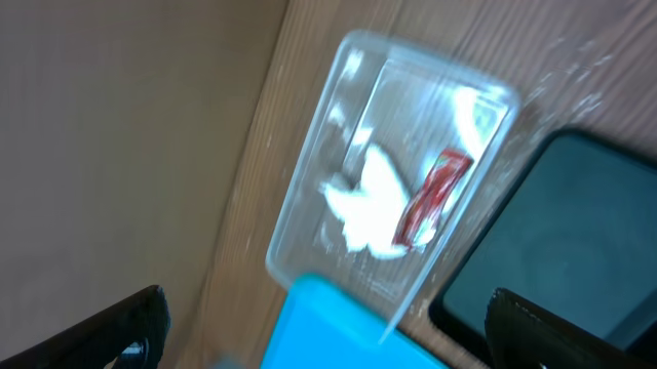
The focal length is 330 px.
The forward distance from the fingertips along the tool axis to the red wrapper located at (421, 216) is 278 millimeters.
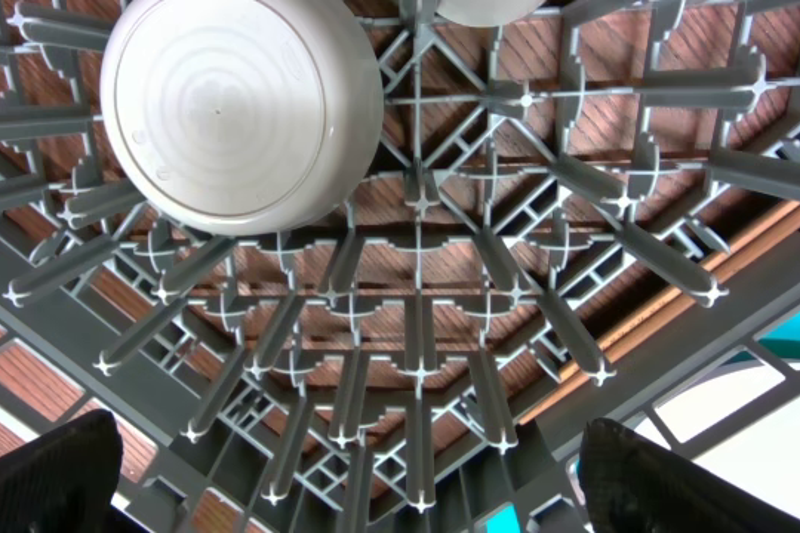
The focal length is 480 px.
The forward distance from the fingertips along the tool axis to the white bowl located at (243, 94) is 113 millimeters.
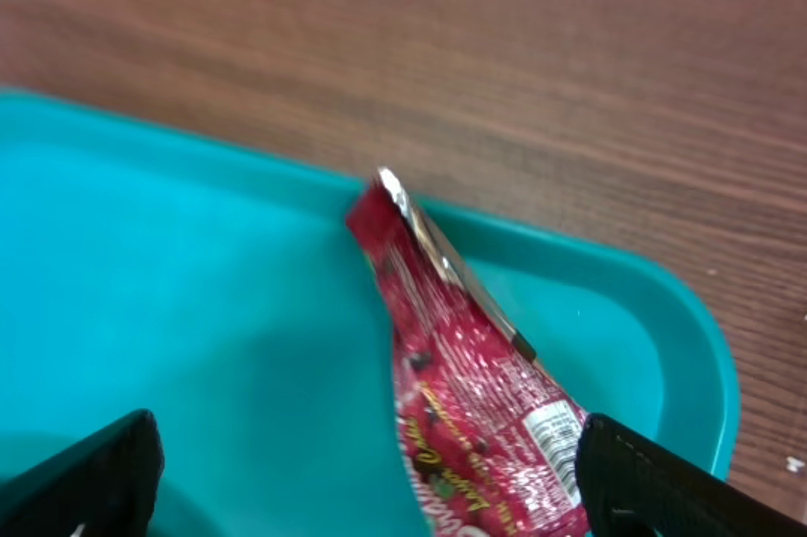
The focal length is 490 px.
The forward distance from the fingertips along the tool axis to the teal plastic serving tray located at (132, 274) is 88 millimeters.
